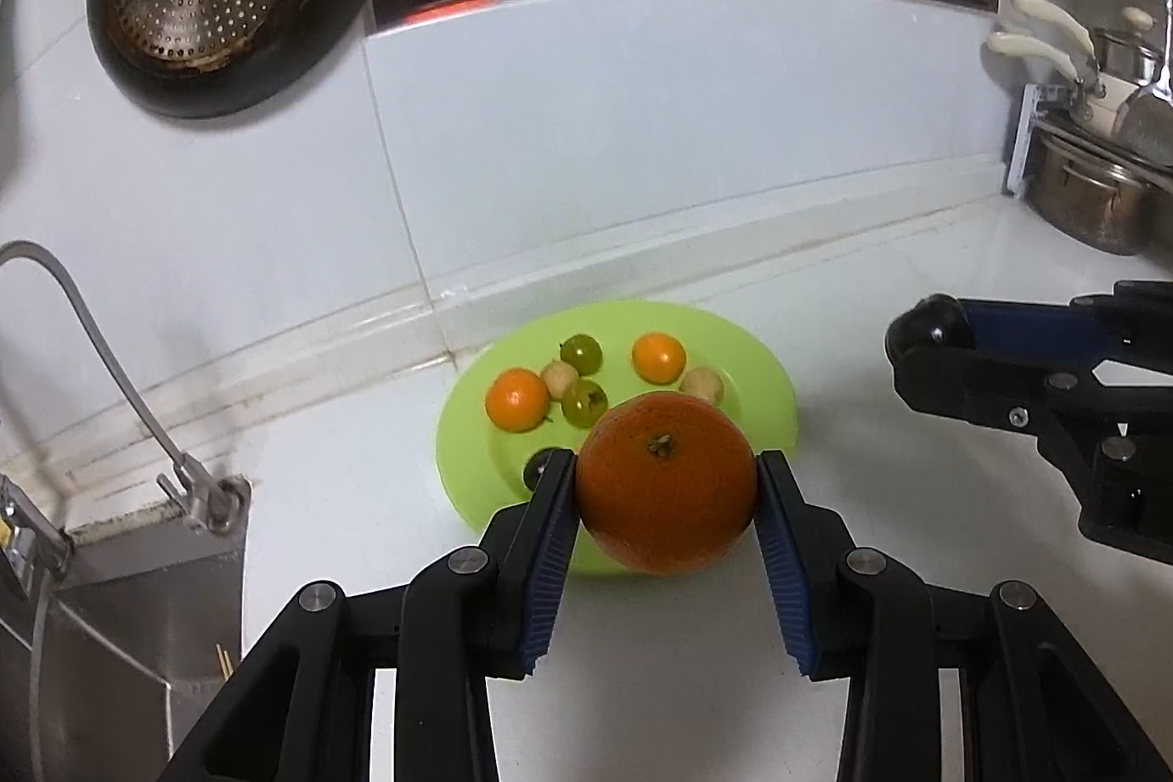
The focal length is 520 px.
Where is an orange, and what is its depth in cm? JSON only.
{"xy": [664, 488], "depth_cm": 9.6}
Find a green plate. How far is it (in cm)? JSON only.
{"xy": [481, 461], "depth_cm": 28.2}
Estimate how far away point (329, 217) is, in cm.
29.8
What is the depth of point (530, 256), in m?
0.386
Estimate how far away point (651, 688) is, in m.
0.190
